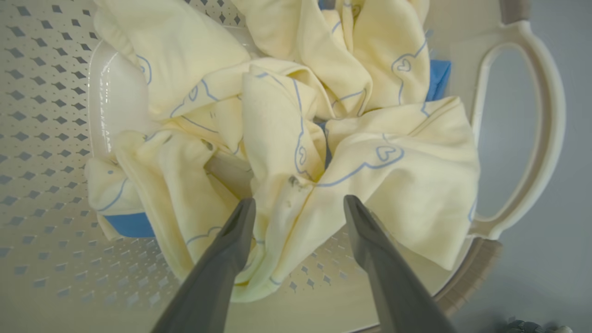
closer to viewer the spot at 460,216 vs the spot at 505,283 = The spot at 460,216
Euclidean distance the clothes at 286,116 to the spot at 188,138 = 0.08 m
the clothes at 286,116 distance from lens = 0.12 m
camera distance the spot at 188,138 minus the spot at 468,170 = 0.04 m
